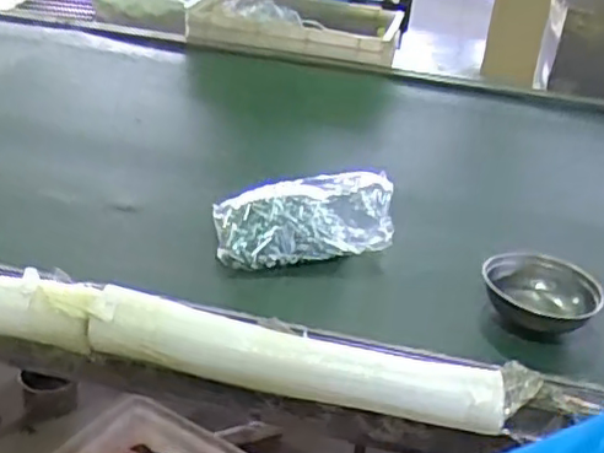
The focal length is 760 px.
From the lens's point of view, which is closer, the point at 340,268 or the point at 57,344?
the point at 57,344

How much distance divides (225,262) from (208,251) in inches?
1.93

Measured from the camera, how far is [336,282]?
112.8cm

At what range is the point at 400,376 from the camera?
87.6 cm

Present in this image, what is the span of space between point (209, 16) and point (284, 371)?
55.22 inches

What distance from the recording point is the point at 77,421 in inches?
84.10

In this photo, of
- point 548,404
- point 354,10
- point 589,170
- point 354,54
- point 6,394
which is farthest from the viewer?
point 354,10

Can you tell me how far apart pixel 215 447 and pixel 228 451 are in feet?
0.119

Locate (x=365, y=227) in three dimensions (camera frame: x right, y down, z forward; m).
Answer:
(0.098, 0.002, 1.179)

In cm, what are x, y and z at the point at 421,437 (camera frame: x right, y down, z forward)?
(14.5, 25.5, 92.5)

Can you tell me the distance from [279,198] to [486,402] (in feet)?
1.422

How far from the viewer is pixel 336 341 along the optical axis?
0.924 metres

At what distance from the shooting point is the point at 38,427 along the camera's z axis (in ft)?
6.914

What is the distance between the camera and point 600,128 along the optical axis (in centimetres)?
182.1

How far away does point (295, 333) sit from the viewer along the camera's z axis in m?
0.944

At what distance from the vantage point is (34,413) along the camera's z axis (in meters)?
2.083

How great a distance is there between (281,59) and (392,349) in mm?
1355

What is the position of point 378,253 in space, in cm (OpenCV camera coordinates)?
(11.7, 4.1, 116.6)

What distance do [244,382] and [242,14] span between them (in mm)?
1506

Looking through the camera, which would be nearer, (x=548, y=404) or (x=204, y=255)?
(x=548, y=404)

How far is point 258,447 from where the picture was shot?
6.293 feet

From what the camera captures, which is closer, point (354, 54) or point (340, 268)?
point (340, 268)

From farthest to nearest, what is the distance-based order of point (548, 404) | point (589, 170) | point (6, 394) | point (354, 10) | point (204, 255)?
point (354, 10)
point (6, 394)
point (589, 170)
point (204, 255)
point (548, 404)
